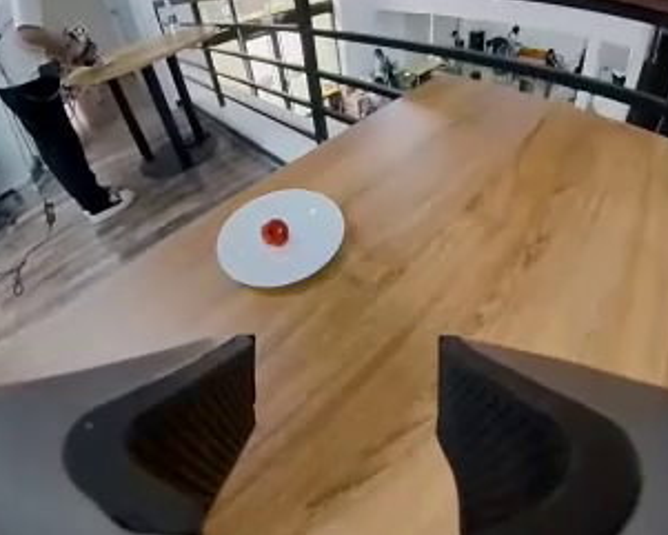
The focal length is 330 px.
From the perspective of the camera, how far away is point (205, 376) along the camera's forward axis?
2.75 inches

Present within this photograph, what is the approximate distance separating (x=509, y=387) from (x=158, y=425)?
0.064 metres

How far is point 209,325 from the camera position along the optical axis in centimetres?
32.4

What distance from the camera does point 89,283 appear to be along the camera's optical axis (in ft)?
4.912

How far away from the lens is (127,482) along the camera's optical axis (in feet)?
0.135

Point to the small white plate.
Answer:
[298, 254]

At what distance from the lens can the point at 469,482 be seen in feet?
0.261

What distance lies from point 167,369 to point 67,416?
0.022m

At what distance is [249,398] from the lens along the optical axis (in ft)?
0.311

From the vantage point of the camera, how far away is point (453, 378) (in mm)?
83

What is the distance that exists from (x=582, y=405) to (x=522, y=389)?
0.011m

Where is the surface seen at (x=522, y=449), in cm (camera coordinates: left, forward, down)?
(-3.4, 5.7, 3.5)

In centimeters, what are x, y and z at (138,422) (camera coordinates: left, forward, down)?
(3.2, 5.1, 2.7)

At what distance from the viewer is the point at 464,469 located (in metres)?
0.082
